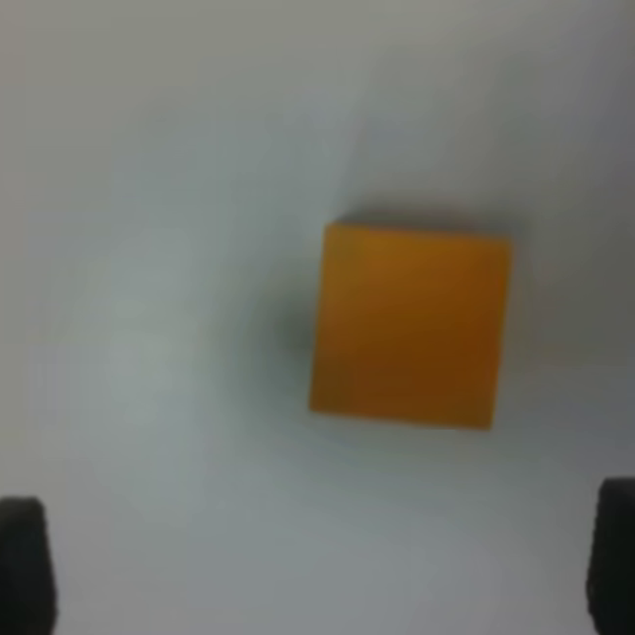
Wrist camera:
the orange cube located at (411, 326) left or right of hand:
Right
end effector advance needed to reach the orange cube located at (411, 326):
6 cm
